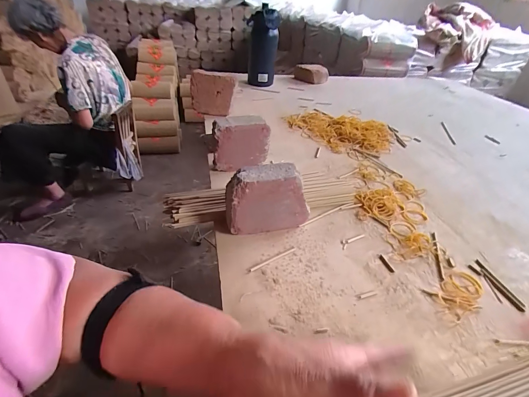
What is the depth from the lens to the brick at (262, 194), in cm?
43.5
